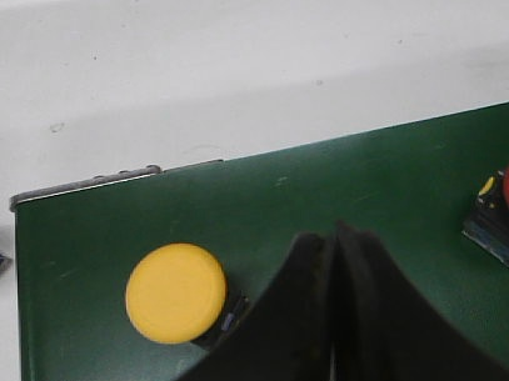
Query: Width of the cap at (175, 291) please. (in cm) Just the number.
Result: 4.2
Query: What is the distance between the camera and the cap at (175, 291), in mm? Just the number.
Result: 260
